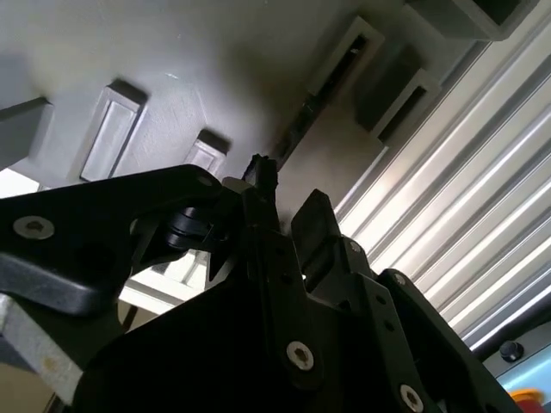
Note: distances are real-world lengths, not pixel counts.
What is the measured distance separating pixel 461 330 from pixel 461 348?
221mm

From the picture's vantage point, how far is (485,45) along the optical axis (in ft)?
0.560

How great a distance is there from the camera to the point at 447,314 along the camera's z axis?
0.265 m

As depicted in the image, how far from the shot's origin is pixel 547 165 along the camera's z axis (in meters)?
0.206

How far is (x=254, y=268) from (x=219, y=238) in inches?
1.02

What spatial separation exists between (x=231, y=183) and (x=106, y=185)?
4.5 cm

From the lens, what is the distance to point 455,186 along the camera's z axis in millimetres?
210

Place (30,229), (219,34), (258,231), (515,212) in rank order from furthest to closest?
(515,212) > (219,34) > (258,231) > (30,229)

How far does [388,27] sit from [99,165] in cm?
16.0

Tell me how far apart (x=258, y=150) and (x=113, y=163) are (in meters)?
0.077

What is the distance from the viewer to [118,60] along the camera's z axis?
0.522 ft

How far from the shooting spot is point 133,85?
0.165 metres

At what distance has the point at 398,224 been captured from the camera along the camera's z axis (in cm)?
22.2

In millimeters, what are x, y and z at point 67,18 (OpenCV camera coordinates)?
(-92, -83, 150)

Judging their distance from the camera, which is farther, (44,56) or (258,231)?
(44,56)

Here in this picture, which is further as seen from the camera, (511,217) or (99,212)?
(511,217)

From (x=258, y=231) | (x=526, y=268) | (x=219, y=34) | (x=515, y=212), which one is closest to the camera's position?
(x=258, y=231)

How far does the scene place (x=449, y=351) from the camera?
0.285 ft

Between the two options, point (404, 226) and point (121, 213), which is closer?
point (121, 213)

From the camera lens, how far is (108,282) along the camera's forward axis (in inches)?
2.54

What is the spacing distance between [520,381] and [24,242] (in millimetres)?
311

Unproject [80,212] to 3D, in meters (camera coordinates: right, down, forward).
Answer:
(-0.042, 0.002, 0.074)

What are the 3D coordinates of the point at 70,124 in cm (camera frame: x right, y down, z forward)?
(-10.4, -4.1, 17.2)
